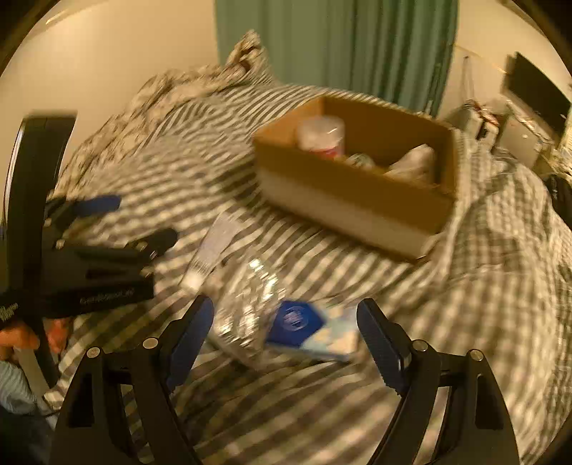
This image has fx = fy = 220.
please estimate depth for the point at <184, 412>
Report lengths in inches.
Around 5.2 in
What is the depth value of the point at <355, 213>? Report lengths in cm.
Around 21.4 cm
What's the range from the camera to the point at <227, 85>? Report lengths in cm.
Around 45.7 cm
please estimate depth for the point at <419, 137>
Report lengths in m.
Around 0.265 m
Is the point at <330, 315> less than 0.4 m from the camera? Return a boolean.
True
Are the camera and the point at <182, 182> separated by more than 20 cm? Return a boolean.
True
